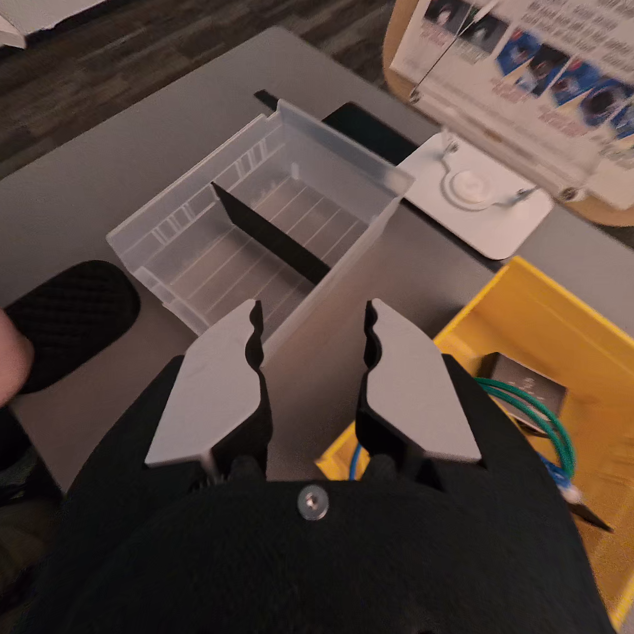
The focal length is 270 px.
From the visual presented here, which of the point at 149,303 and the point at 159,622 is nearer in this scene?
the point at 159,622

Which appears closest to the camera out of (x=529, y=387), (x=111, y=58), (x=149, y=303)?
(x=529, y=387)

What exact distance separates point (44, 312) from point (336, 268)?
1.245ft

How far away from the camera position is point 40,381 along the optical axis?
32.2cm

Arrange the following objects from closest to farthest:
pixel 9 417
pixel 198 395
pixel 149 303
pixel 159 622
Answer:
pixel 159 622 < pixel 198 395 < pixel 149 303 < pixel 9 417

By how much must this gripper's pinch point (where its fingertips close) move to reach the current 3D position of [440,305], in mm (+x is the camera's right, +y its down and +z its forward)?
(173, -10, 225)

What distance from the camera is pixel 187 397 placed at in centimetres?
7.6

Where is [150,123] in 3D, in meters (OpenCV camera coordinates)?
(-0.299, -0.348, 0.477)

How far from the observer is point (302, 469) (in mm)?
305

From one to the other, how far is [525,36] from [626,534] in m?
0.428

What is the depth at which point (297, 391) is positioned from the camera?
0.333 m

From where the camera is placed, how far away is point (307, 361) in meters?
0.345

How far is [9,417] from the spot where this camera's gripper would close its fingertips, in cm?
54.2

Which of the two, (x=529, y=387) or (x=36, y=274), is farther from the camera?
(x=36, y=274)

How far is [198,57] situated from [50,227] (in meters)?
2.008

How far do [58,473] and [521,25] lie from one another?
647 millimetres

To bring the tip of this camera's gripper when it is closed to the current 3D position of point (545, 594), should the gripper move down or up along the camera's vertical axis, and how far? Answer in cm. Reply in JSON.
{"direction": "down", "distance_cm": 4.9}

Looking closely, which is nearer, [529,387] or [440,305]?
[529,387]

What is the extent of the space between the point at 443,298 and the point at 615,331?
16.5 cm

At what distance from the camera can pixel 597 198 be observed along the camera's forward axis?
256 mm

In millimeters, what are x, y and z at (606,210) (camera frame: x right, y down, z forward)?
(279, -103, 257)

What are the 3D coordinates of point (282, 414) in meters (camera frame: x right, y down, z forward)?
(-0.042, 0.119, 0.324)

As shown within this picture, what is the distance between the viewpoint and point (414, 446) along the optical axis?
0.209 ft

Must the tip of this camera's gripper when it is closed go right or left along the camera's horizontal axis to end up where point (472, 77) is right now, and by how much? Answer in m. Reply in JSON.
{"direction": "right", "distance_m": 0.159}

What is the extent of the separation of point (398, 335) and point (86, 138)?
2.123 ft

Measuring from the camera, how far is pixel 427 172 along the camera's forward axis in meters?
0.440

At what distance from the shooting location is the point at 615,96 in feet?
0.726
